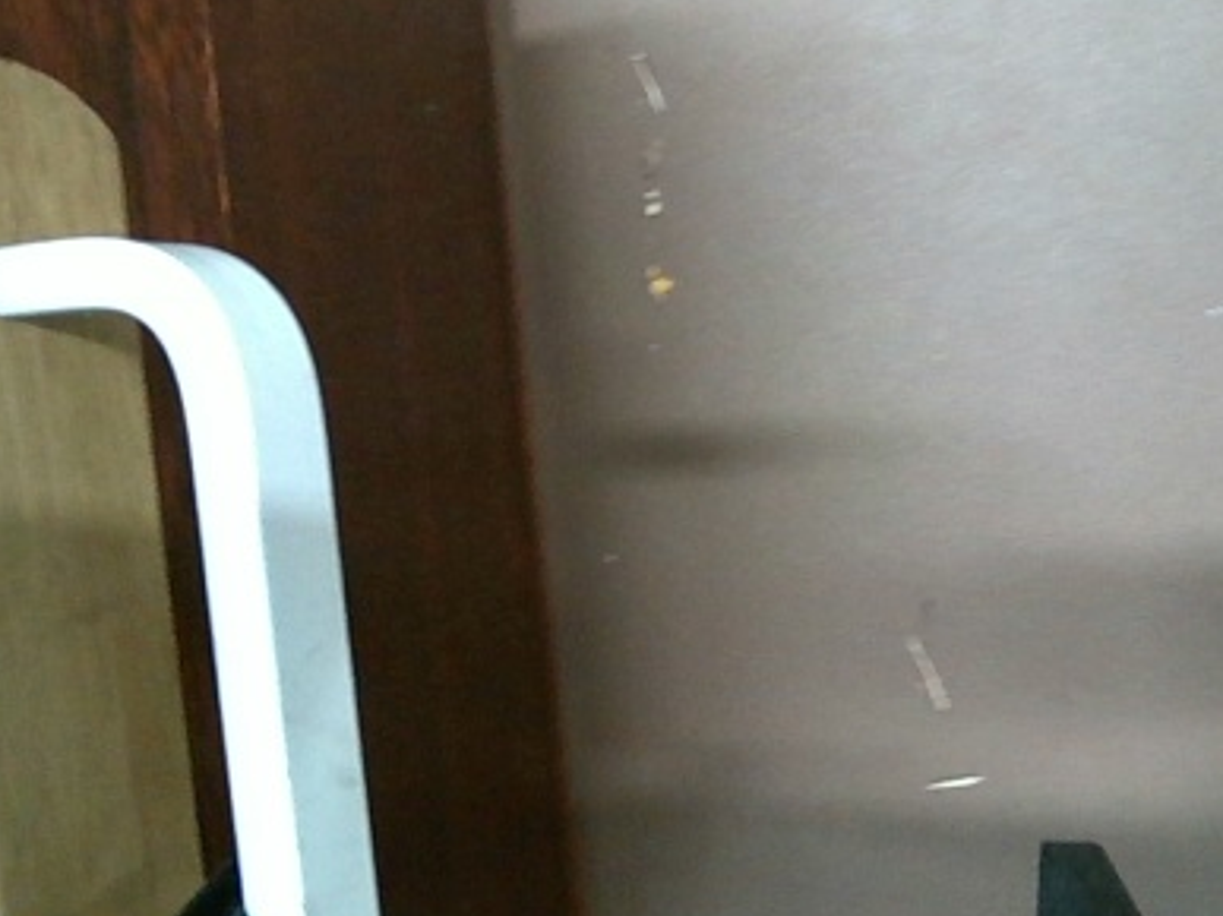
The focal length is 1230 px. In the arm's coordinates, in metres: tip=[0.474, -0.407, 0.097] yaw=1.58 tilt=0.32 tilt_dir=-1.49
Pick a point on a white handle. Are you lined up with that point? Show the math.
White handle: at (232, 339)
Going straight down, the gripper lands at: (866, 642)
Offset right in the picture ≈ -0.026 m
Offset up in the picture ≈ 0.074 m
Picture right, in the arm's axes = (cos(yaw), sin(yaw)) = (cos(1.58), sin(1.58)) = (-0.009, 1.000)
Picture up, in the arm's axes = (-sin(yaw), cos(yaw)) = (-1.000, -0.009)
Move = offset right × picture right + offset up × picture up = -0.026 × (-0.009, 1.000) + 0.074 × (-1.000, -0.009) = (-0.074, -0.027) m
Goal = tip + move = (0.474, -0.407) + (-0.074, -0.027) = (0.400, -0.434) m
Distance to move = √((-0.074)² + (-0.027)²) = 0.079 m
Lined up (within 0.02 m)? 0.079 ≥ 0.02, so no
